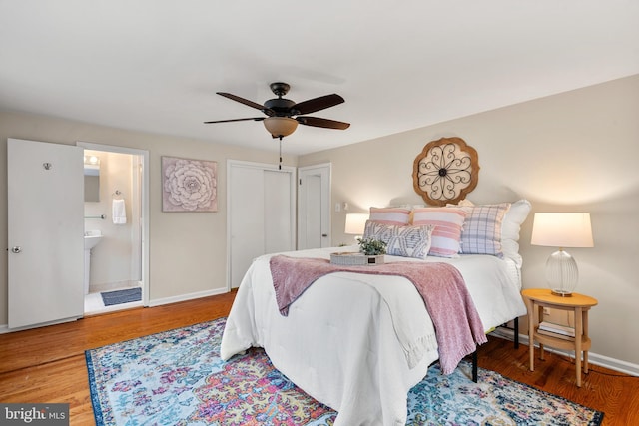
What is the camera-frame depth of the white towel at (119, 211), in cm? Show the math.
Edges: (118, 198), (119, 224)
Physical span across the line of sight ~ 41.5 cm
Apparent span = sqrt((119 - 118)**2 + (224 - 198)**2) = 26 px
Focal length ~ 310 px
Distance from the camera = focal length * physical span / apparent span = 310 * 41.5 / 26 = 494.8 cm
